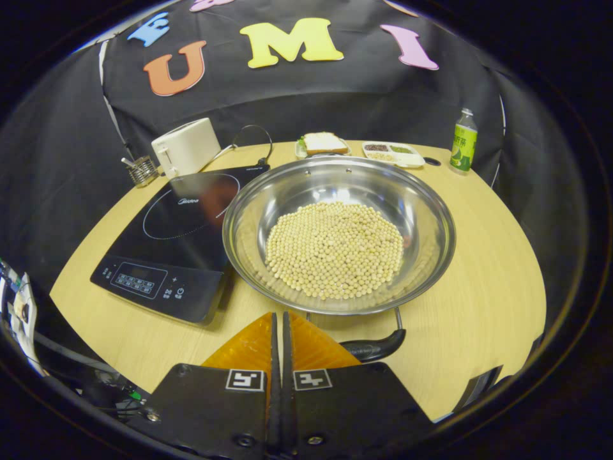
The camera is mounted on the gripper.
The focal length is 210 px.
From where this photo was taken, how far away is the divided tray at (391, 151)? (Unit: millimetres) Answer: roughly 500 millimetres
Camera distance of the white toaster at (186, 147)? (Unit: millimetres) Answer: roughly 451 millimetres
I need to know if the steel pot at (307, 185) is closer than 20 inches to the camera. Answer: yep
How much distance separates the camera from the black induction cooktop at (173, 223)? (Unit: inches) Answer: roughly 11.3 inches
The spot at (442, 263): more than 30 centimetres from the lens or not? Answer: nope
